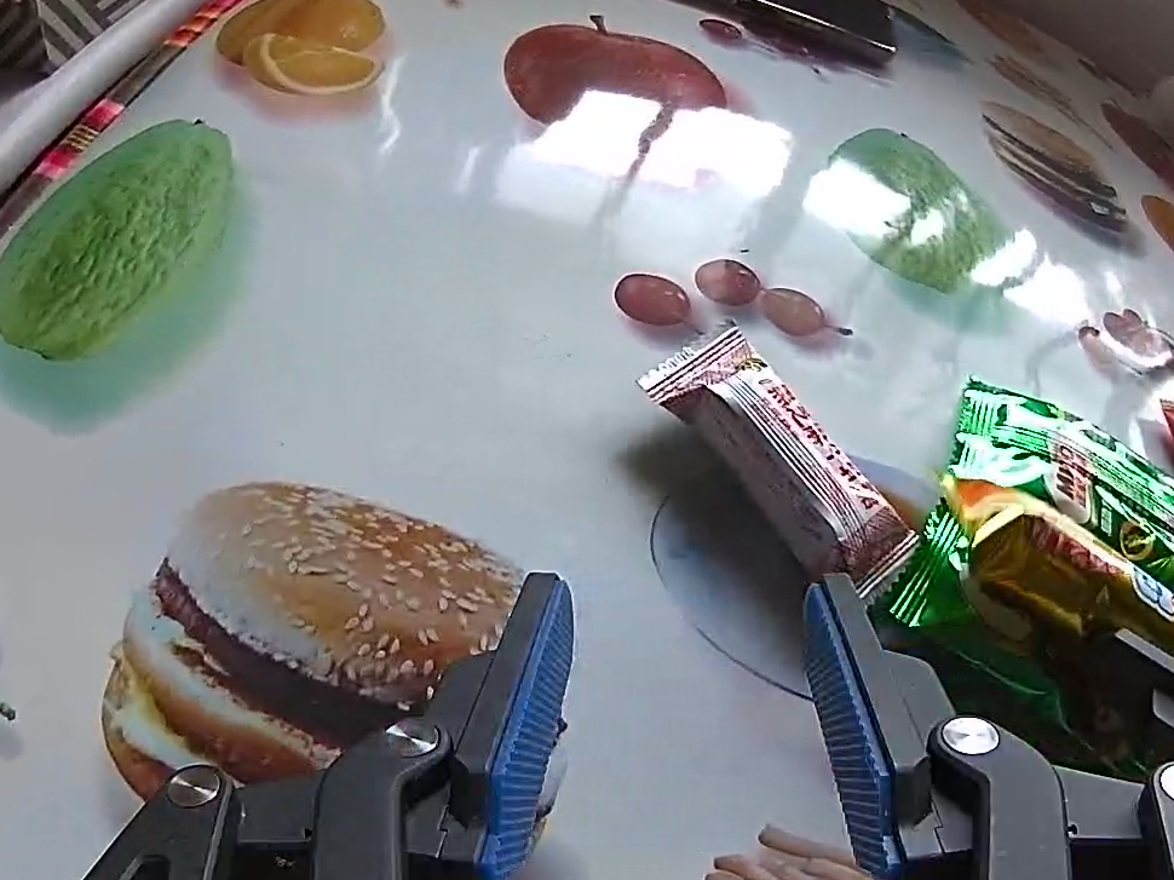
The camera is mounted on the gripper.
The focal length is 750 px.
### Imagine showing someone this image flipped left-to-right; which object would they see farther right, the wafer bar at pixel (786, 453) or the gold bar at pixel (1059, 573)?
The wafer bar.

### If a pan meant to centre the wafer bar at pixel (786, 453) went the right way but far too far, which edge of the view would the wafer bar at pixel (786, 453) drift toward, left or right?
Left.

